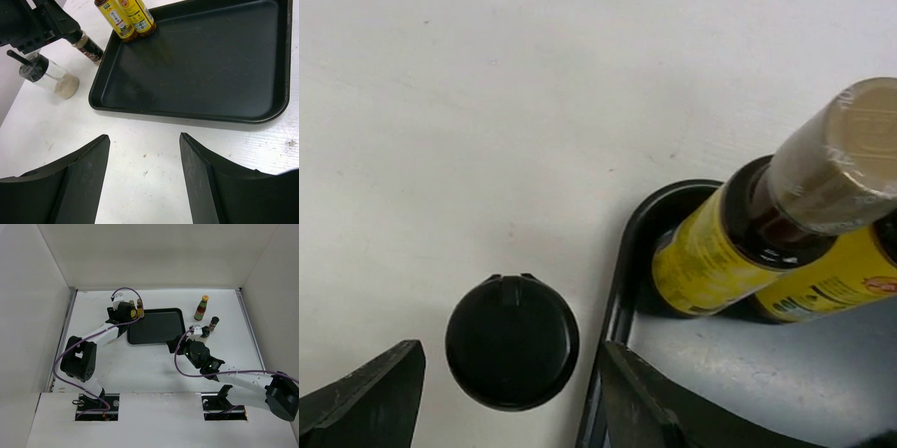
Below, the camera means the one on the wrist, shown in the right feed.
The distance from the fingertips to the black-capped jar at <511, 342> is 4 millimeters.
